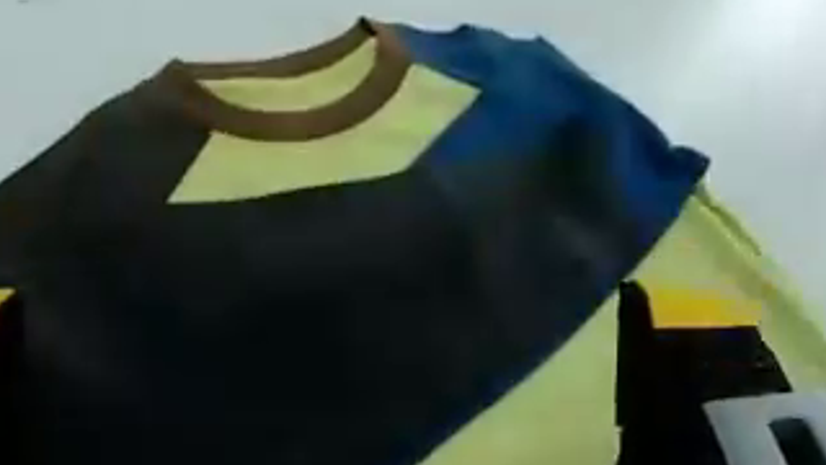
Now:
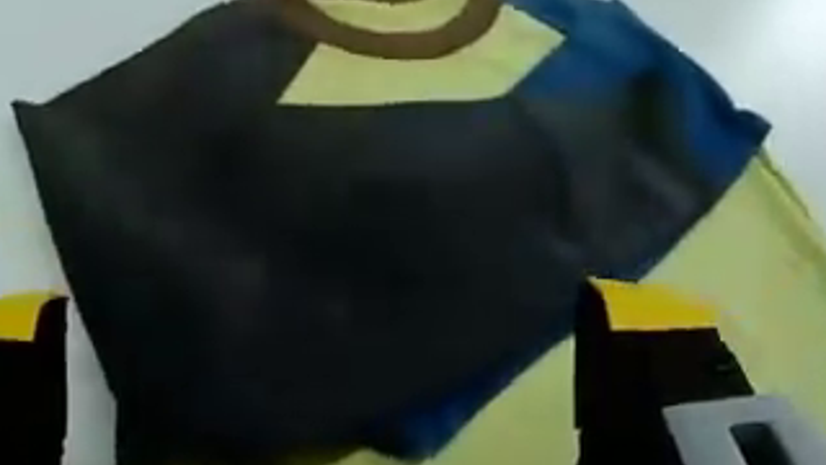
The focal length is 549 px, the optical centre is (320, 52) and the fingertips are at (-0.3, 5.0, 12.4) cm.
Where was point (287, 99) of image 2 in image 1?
[178, 197]
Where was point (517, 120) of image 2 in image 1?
[423, 193]
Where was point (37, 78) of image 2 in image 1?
out of view
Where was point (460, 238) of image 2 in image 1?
[355, 330]
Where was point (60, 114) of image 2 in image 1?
out of view
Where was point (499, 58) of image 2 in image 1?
[404, 126]
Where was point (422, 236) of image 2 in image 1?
[314, 331]
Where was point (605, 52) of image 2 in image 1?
[524, 103]
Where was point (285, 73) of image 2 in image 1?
[177, 169]
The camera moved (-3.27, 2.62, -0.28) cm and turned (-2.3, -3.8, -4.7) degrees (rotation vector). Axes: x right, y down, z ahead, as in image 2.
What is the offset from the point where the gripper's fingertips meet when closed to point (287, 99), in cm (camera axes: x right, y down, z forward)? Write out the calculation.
Same point in image 1: (178, 197)
Lens distortion: too large to triangulate
Estimated depth ≈ 21.7 cm
Right of the camera = (x - centre x) * depth / focal length = (287 - 320) * 21.7 / 549 = -1.3 cm
Down from the camera = (y - centre y) * depth / focal length = (99 - 52) * 21.7 / 549 = 1.9 cm
From the fingertips = (right, down, depth) - fingertips = (-1.3, 1.9, 21.7) - (-0.3, 5.0, 12.4) = (-1.0, -3.1, 9.3) cm
Would closing now pinch that exact spot? no
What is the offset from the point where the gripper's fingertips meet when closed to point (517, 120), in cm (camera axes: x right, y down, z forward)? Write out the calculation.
Same point in image 1: (423, 193)
Lens distortion: too large to triangulate
Estimated depth ≈ 22.9 cm
Right of the camera ≈ 8.6 cm
Down from the camera ≈ 3.0 cm
From the fingertips = (right, down, depth) - fingertips = (8.6, 3.0, 22.9) - (-0.3, 5.0, 12.4) = (8.9, -2.0, 10.5) cm
Would closing now pinch that exact spot? no
